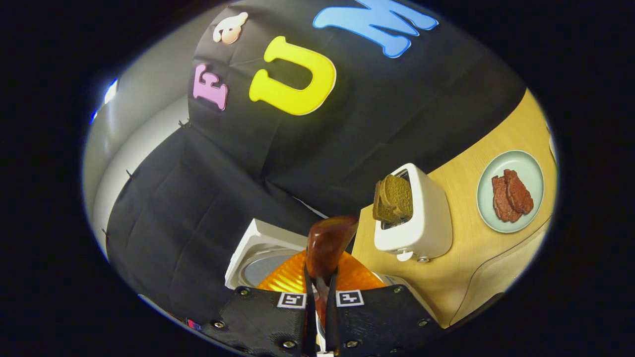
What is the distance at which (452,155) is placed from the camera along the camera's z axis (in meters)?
0.401

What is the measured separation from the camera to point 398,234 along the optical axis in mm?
254

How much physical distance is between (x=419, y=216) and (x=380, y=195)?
0.107 m

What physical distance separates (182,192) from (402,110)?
1174 millimetres

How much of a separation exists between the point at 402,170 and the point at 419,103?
0.813 feet

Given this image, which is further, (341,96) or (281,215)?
(281,215)

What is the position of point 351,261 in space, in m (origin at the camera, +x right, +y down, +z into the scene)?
(0.027, 0.072, 0.110)

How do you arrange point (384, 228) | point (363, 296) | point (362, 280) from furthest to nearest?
point (384, 228), point (362, 280), point (363, 296)

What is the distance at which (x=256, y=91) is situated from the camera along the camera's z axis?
1.506 ft

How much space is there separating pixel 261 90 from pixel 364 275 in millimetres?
617

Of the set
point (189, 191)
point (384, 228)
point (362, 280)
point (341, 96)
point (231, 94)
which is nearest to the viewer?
point (362, 280)

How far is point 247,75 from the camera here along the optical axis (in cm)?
41.8

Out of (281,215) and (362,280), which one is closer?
(362,280)

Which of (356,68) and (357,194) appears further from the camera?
(357,194)

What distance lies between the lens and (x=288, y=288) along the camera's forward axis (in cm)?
7.5

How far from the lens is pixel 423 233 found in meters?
0.211

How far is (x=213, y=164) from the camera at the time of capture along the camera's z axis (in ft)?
2.378

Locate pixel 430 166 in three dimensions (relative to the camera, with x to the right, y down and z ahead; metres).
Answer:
(0.393, -0.058, 0.451)

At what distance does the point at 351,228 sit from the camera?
0.084 metres

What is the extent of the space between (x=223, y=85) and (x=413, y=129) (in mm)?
749

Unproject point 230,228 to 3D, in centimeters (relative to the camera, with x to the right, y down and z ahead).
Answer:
(-50.4, 31.2, 79.2)

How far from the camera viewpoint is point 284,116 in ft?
1.704

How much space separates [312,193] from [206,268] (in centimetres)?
81.0
